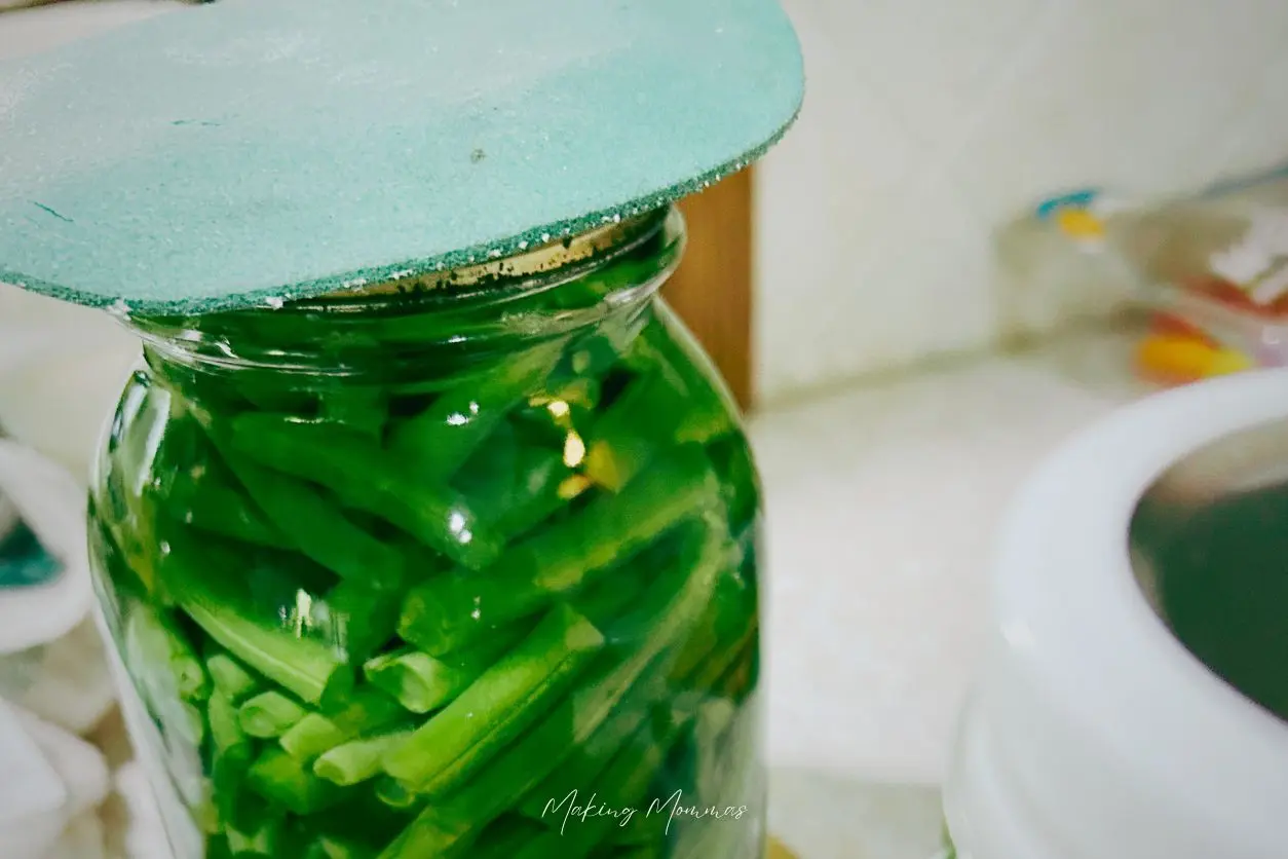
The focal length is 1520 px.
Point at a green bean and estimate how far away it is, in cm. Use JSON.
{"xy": [557, 557], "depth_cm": 20.3}
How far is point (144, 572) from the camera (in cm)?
21.1
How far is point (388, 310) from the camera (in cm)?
19.1
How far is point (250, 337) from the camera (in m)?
0.194
